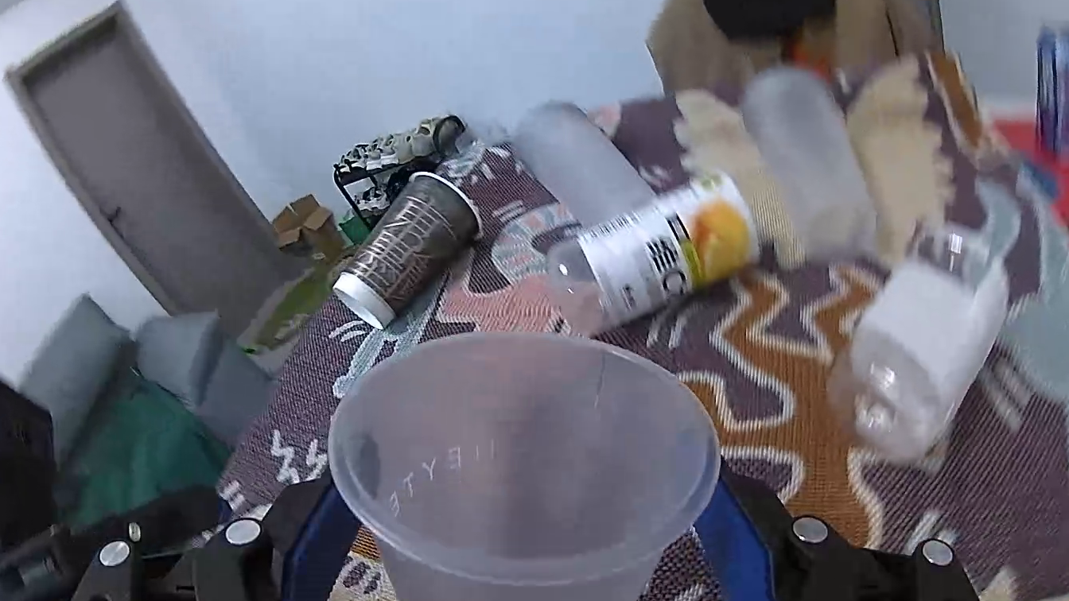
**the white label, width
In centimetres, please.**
Approx. 5.9 cm

